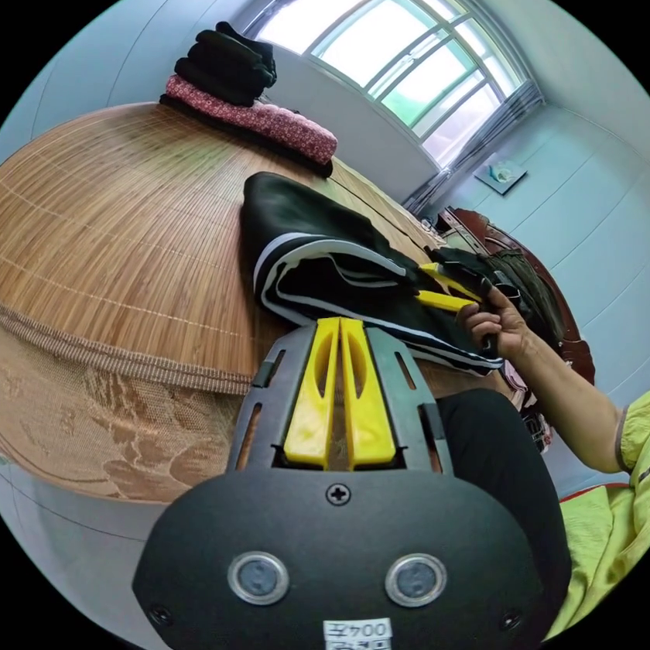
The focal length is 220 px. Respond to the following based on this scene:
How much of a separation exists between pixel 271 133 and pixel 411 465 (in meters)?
0.781

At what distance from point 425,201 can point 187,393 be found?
3.151 meters

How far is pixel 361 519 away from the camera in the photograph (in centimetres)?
3.9

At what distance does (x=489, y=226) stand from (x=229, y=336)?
271.4 centimetres

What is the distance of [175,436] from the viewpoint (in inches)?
4.76

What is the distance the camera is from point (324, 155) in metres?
0.589

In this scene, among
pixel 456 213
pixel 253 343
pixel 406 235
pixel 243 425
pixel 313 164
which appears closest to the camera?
pixel 243 425

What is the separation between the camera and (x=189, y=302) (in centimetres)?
15.4

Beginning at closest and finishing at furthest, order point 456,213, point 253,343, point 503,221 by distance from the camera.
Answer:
1. point 253,343
2. point 503,221
3. point 456,213

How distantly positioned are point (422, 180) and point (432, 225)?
2.112 ft

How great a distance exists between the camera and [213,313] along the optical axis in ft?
0.539

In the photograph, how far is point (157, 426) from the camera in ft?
0.374

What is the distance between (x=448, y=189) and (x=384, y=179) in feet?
3.069

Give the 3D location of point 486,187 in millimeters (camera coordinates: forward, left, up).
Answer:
(1885, -1949, 1689)

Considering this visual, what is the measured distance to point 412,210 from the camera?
247.1cm

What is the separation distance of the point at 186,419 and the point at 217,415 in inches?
0.89

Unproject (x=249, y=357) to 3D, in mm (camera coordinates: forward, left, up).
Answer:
(162, 58, -25)

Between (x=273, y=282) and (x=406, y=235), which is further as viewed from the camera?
(x=406, y=235)

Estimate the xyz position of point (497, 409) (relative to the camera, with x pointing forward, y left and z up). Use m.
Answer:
(0.237, -0.244, -0.122)

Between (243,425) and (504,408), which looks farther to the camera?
(504,408)

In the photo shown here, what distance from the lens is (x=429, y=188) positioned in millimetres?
2276

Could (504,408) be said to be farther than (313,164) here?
No

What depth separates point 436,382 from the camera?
0.313m
